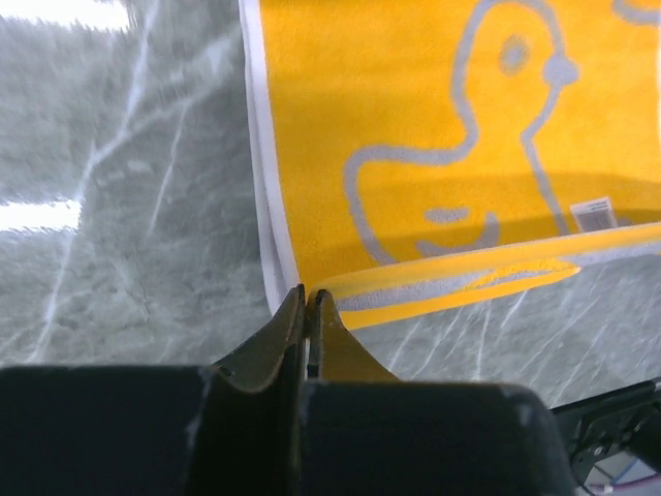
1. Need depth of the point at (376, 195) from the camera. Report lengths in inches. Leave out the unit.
8.0
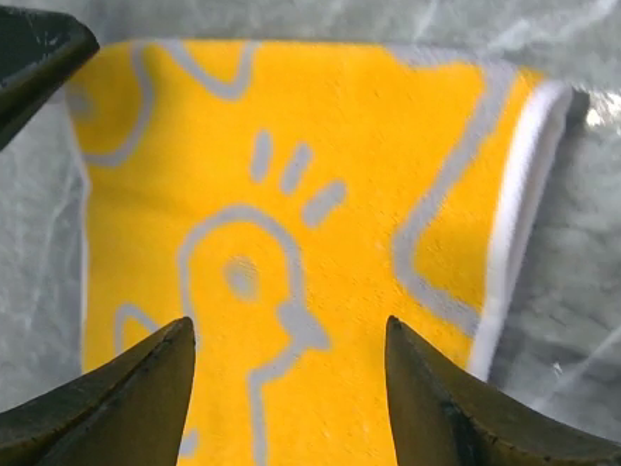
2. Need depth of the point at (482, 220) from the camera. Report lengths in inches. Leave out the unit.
6.4
